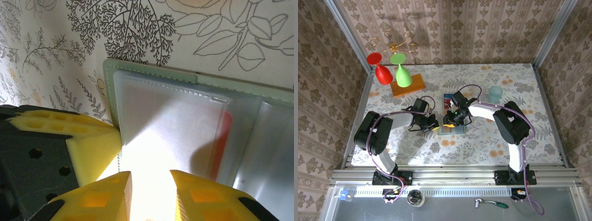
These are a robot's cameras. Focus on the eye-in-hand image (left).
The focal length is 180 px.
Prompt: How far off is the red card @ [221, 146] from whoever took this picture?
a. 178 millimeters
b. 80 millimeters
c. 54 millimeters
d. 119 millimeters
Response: b.

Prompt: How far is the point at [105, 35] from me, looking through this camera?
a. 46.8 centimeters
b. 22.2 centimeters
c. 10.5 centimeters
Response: c.

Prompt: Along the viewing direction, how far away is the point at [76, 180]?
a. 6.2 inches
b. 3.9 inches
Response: b.

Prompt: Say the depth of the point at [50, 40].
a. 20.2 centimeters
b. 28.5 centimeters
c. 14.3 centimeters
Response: c.

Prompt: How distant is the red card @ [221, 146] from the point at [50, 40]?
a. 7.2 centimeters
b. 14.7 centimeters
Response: b.

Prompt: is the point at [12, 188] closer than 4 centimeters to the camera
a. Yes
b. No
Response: b.

